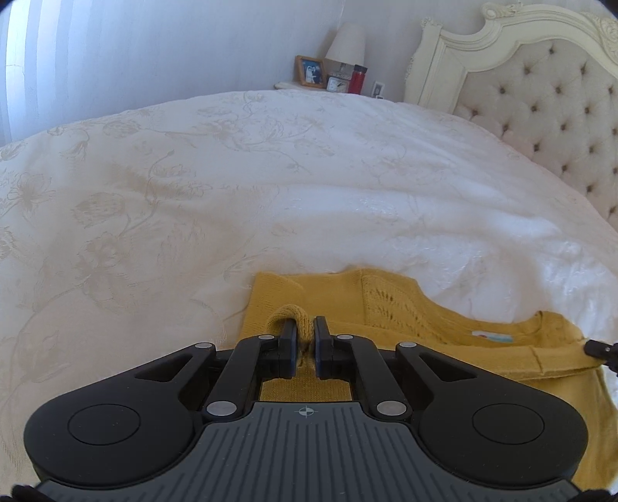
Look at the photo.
(1) Of pixel (420,64) and the bed near (270,174), which sits deeper in the scene?
Solution: pixel (420,64)
(2) What distance is pixel (380,194) from the camera at?
Solution: 13.4 inches
(3) please estimate depth for pixel (372,87)
Solution: 53.9 inches
